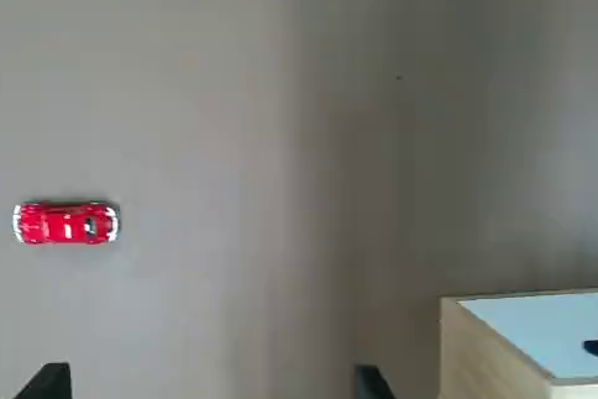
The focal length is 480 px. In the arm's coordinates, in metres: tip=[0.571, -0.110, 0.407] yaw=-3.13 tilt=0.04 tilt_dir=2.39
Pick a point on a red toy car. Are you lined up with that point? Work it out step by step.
Red toy car: pixel (42, 222)
Going straight down, the gripper lands at: (230, 207)
Gap right in the image ≈ -0.211 m
Gap up in the image ≈ -0.013 m
Image right, in the arm's axes = (cos(yaw), sin(yaw)) = (cos(-3.13), sin(-3.13)) = (-1.000, -0.012)
Image up, in the arm's axes = (-sin(yaw), cos(yaw)) = (0.012, -1.000)
Move = gap right × image right + gap up × image up = -0.211 × (-1.000, -0.012) + (-0.013) × (0.012, -1.000) = (0.211, 0.016) m
Goal = tip + move = (0.571, -0.110) + (0.211, 0.016) = (0.782, -0.094) m
Length of the move = √(0.211² + 0.016²) = 0.212 m
Lined up (within 0.02 m)? 0.212 ≥ 0.02, so no
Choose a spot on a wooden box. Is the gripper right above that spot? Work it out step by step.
Wooden box: pixel (523, 386)
Going straight down, the gripper lands at: (230, 207)
Gap right in the image ≈ 0.257 m
Gap up in the image ≈ -0.138 m
Image right, in the arm's axes = (cos(yaw), sin(yaw)) = (cos(-3.13), sin(-3.13)) = (-1.000, -0.012)
Image up, in the arm's axes = (-sin(yaw), cos(yaw)) = (0.012, -1.000)
Move = gap right × image right + gap up × image up = 0.257 × (-1.000, -0.012) + (-0.138) × (0.012, -1.000) = (-0.259, 0.135) m
Goal = tip + move = (0.571, -0.110) + (-0.259, 0.135) = (0.312, 0.025) m
Length of the move = √((-0.259)² + 0.135²) = 0.292 m
Lined up (within 0.02 m)? 0.292 ≥ 0.02, so no
